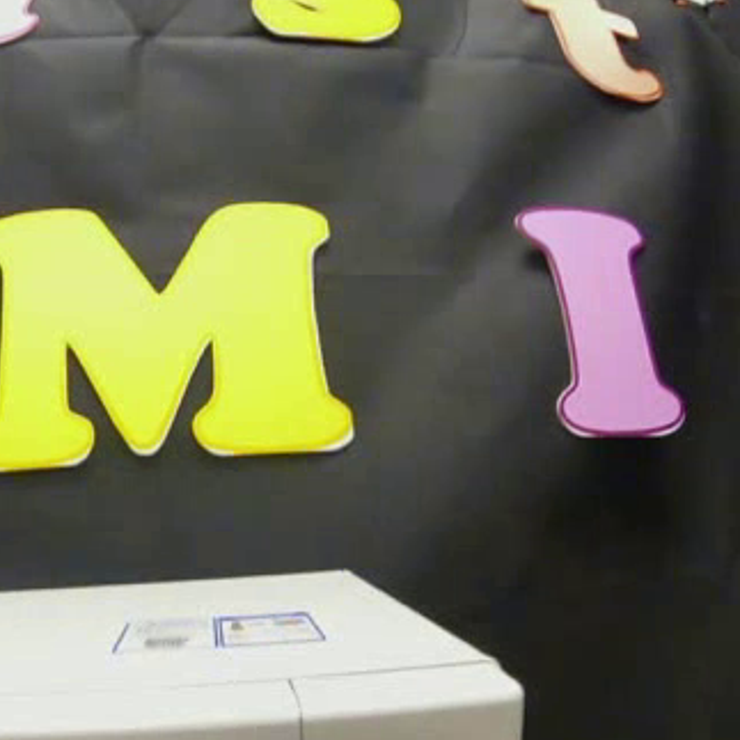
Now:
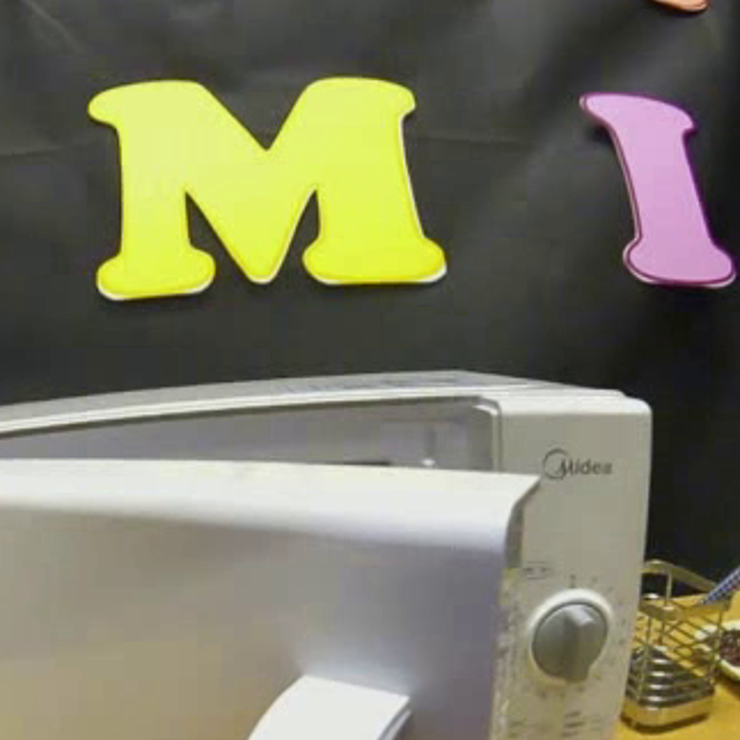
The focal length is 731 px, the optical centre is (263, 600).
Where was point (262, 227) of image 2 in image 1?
[148, 387]
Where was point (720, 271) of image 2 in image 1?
[666, 416]
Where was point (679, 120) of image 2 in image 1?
[625, 236]
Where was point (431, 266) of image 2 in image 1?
[337, 431]
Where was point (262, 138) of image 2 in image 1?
[155, 279]
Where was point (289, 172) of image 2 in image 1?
[182, 321]
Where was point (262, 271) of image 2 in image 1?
[146, 440]
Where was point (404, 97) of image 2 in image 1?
[317, 225]
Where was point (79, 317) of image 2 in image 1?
out of view
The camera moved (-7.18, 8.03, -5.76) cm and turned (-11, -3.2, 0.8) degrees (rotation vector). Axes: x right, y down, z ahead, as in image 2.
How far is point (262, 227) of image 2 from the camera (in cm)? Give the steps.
Same point in image 1: (148, 387)
Lens distortion: too large to triangulate
Depth ≈ 63.0 cm
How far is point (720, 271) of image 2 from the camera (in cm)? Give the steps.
Same point in image 1: (666, 416)
Lens distortion: too large to triangulate
Depth ≈ 65.5 cm
